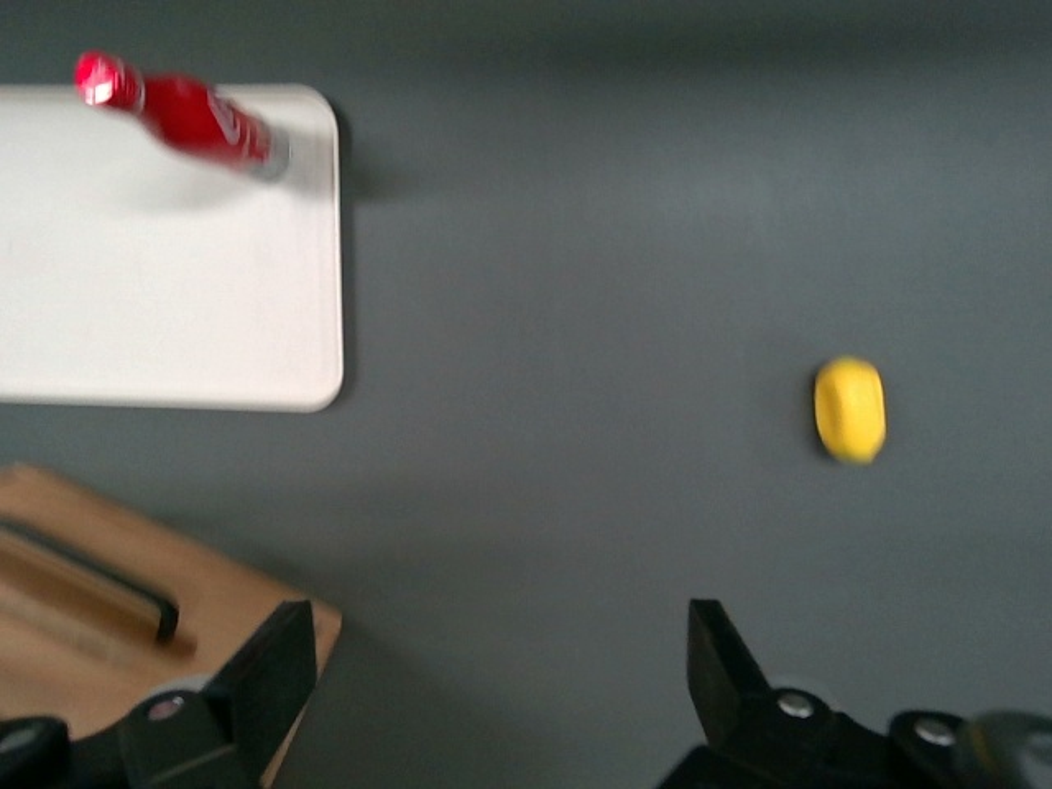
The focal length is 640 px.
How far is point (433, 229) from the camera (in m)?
0.545
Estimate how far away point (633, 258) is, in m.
0.541
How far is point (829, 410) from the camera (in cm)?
52.1
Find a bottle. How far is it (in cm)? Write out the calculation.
Location: (181, 110)
Edges: (166, 144), (198, 81)
Apparent span = √((198 − 166)² + (144 − 81)²) = 71 px
Actual span ≈ 4.8 cm
Distance from the camera = focal length × actual span / apparent span = 640 × 4.8 / 71 = 43.3 cm
